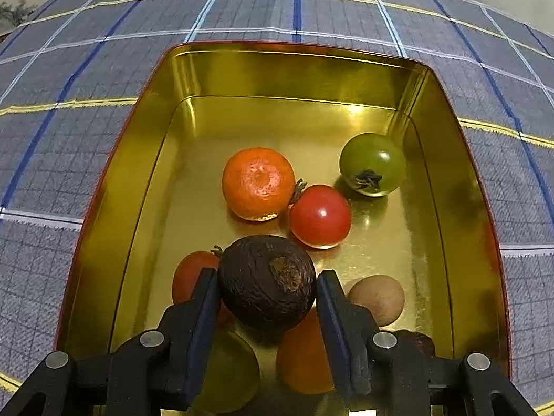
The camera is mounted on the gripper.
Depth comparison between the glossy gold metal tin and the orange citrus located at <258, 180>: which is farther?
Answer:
glossy gold metal tin
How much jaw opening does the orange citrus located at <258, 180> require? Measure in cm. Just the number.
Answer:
3.6
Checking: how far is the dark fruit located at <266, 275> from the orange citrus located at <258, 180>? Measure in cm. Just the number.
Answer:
5.9
